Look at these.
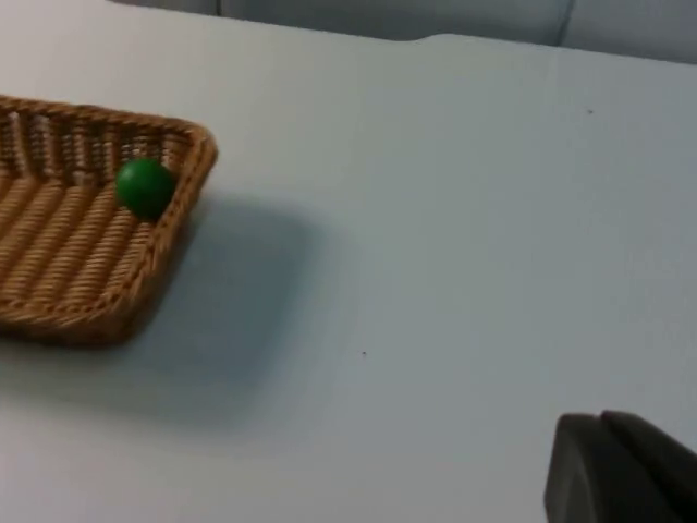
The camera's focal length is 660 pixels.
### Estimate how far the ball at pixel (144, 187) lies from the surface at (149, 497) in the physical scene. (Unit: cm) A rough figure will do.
22

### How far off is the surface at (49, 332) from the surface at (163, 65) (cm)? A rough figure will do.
35

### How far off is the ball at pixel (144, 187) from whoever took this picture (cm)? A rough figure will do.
49

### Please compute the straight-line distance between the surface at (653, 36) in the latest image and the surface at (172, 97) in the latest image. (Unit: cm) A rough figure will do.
52

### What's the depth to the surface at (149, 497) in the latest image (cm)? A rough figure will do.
39

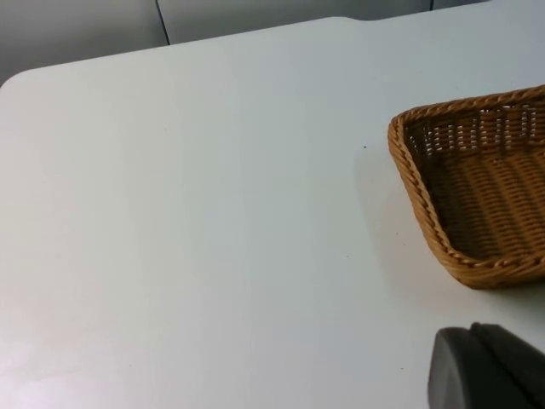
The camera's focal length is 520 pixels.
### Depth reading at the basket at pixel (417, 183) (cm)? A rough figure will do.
45

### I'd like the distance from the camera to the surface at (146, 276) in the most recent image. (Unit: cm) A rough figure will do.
49

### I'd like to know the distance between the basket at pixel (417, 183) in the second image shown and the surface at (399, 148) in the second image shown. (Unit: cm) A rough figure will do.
5

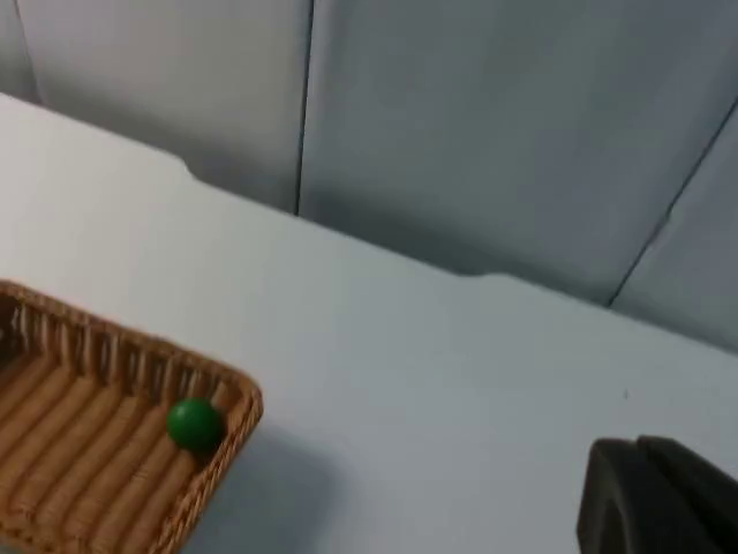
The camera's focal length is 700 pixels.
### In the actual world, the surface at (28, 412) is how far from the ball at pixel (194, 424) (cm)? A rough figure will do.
15

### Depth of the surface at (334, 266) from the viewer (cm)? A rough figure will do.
78

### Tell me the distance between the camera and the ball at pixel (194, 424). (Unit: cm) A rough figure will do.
57

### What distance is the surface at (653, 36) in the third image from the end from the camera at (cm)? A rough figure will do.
74

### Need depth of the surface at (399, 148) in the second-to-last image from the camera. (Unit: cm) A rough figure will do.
48

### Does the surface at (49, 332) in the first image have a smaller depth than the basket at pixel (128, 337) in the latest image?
yes

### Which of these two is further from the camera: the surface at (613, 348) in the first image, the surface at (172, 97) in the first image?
surface at (172, 97) in the first image

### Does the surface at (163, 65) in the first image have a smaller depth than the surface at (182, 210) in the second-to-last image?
no

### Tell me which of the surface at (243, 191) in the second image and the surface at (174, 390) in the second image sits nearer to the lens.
surface at (174, 390) in the second image

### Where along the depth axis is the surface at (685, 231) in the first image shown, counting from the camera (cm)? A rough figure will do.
56

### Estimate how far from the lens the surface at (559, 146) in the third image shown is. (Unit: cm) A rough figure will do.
71

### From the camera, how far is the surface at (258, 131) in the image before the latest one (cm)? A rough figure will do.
62

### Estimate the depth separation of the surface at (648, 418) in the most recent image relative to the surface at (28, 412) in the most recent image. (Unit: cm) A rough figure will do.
12

